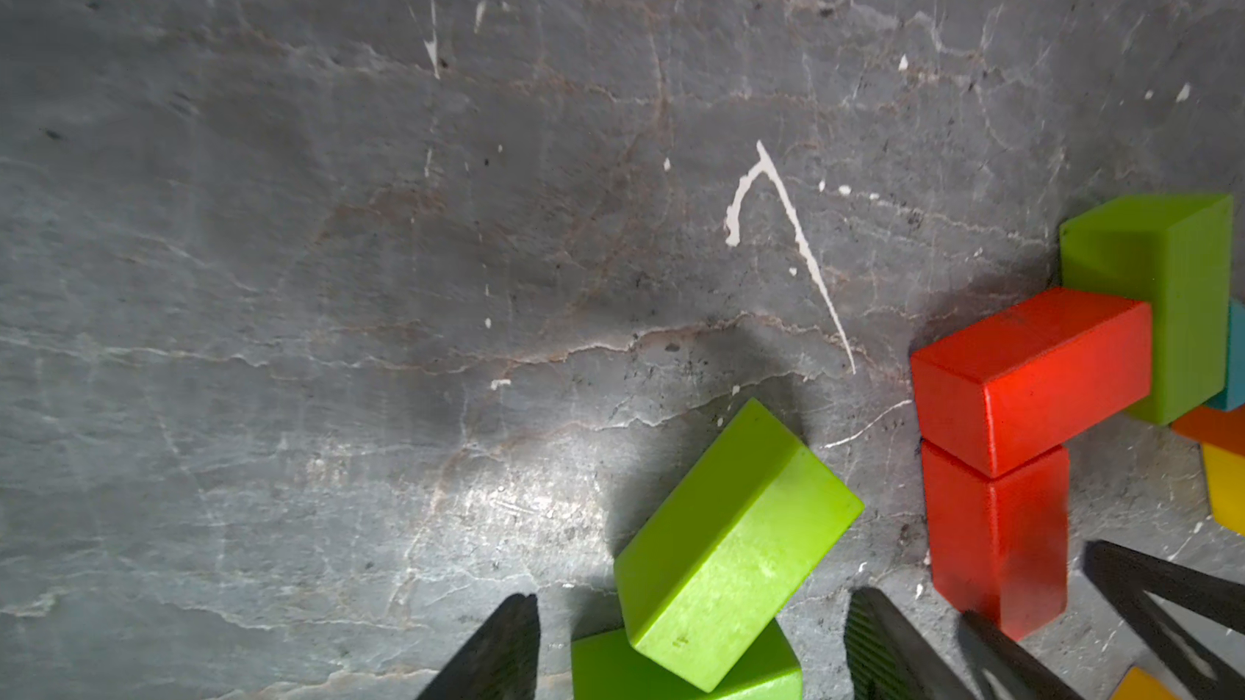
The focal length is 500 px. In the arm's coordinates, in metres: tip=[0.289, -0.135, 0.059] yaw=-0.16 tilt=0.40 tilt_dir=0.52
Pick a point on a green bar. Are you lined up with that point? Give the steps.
Green bar: at (755, 514)
Where the gripper would land: (643, 512)
Offset right in the picture ≈ 0.021 m
Offset up in the picture ≈ 0.009 m
Picture right, in the arm's axes = (cos(yaw), sin(yaw)) = (cos(-0.16), sin(-0.16)) = (0.987, -0.159)
Picture up, in the arm's axes = (-sin(yaw), cos(yaw)) = (0.159, 0.987)
Move = offset right · picture right + offset up · picture up = 0.021 · (0.987, -0.159) + 0.009 · (0.159, 0.987) = (0.022, 0.006) m
Target = tip + move = (0.289, -0.135) + (0.022, 0.006) = (0.311, -0.129) m
Length of the move = √(0.022² + 0.006²) = 0.023 m
Lined up (within 0.02 m)? 0.023 ≥ 0.02, so no
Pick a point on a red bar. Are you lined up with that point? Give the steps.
Red bar: at (1044, 367)
Where the gripper would land: (643, 512)
Offset right in the picture ≈ 0.104 m
Offset up in the picture ≈ 0.037 m
Picture right, in the arm's axes = (cos(yaw), sin(yaw)) = (cos(-0.16), sin(-0.16)) = (0.987, -0.159)
Picture up, in the arm's axes = (-sin(yaw), cos(yaw)) = (0.159, 0.987)
Move = offset right · picture right + offset up · picture up = 0.104 · (0.987, -0.159) + 0.037 · (0.159, 0.987) = (0.109, 0.020) m
Target = tip + move = (0.289, -0.135) + (0.109, 0.020) = (0.398, -0.115) m
Length of the move = √(0.109² + 0.020²) = 0.111 m
Lined up (within 0.02 m)? 0.111 ≥ 0.02, so no
